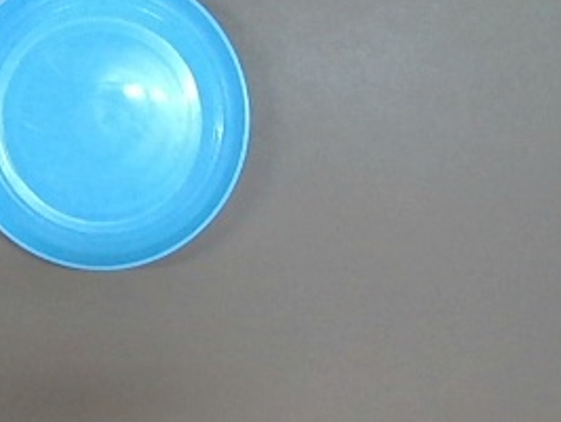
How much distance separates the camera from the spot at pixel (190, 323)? 57.8 cm
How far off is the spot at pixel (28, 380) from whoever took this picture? 56.9 cm
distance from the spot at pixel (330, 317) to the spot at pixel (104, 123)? 20.9 cm
